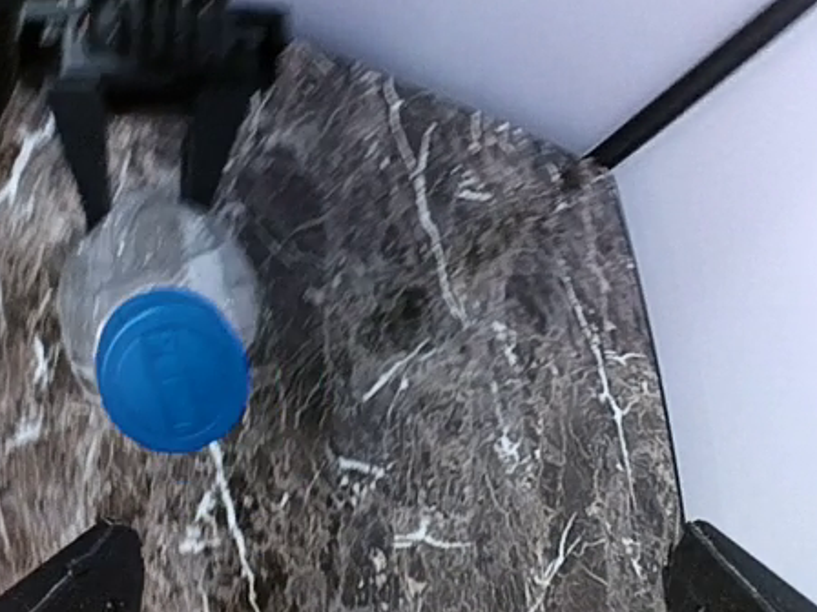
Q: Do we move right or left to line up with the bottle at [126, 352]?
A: Left.
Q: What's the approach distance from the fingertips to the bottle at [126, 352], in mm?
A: 26mm.
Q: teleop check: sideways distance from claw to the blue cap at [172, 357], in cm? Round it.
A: Left by 4cm.
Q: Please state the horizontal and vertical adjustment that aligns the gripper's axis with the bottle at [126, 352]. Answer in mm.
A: Left by 52mm; up by 24mm.
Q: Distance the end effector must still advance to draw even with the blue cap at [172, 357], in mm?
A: 29mm.
